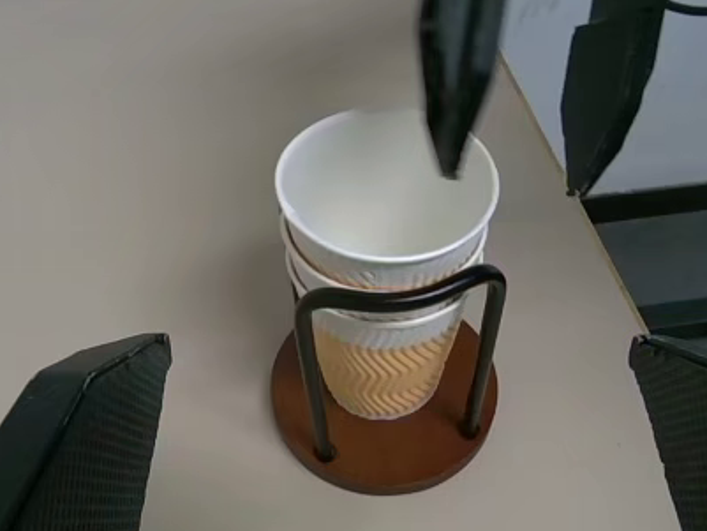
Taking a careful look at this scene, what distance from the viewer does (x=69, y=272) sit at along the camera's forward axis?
369mm

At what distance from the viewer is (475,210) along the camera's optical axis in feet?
0.810

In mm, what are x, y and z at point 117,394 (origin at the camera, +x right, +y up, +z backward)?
(-28, -15, -81)

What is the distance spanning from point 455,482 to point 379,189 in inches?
5.08

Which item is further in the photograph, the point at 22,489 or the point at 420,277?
the point at 420,277

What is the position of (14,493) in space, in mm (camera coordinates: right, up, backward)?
(-30, -20, -60)

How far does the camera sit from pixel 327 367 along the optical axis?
0.267 metres

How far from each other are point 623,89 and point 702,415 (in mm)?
140

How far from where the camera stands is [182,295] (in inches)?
14.04

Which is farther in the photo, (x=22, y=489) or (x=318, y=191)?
(x=318, y=191)

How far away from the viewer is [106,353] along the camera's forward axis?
86 mm

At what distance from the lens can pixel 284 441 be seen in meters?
0.305

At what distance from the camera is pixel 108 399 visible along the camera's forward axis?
0.078 m

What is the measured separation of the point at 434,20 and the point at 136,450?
13.8cm

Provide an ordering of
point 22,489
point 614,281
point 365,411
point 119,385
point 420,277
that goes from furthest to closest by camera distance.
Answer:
point 614,281 → point 365,411 → point 420,277 → point 119,385 → point 22,489

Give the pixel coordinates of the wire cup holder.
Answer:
(390,459)

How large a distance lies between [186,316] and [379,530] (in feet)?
0.470

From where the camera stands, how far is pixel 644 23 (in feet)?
0.658
